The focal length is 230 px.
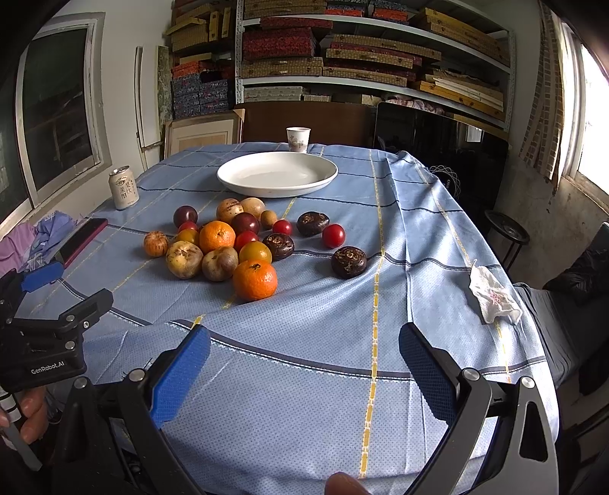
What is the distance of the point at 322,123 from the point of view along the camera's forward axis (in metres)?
1.30

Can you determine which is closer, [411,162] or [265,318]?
[265,318]

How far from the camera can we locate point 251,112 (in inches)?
51.82

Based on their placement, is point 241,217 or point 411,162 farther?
point 411,162

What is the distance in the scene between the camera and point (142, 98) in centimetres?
104.4

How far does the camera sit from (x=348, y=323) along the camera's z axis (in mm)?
219

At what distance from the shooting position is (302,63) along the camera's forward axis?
42.56 inches

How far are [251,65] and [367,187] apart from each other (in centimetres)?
135.6

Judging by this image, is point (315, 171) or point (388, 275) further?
point (315, 171)

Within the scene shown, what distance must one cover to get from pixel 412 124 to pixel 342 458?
1515mm

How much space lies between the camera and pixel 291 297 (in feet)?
0.74

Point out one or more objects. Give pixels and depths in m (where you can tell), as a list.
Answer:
- red-cased phone [78,240]
- crumpled tissue [493,295]: 0.229 m
- paper cup [298,139]: 0.633 m
- drink can [123,188]: 0.382 m
- empty white plate [278,186]

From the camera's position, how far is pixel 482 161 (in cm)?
112.5

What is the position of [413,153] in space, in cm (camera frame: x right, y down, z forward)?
(65.8, -65.6, 123.1)

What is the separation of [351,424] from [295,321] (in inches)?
4.25

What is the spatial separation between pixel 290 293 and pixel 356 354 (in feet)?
0.29

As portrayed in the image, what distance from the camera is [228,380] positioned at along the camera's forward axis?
15.5cm

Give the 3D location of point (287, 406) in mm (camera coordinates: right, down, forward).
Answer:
(-14, 107, 146)
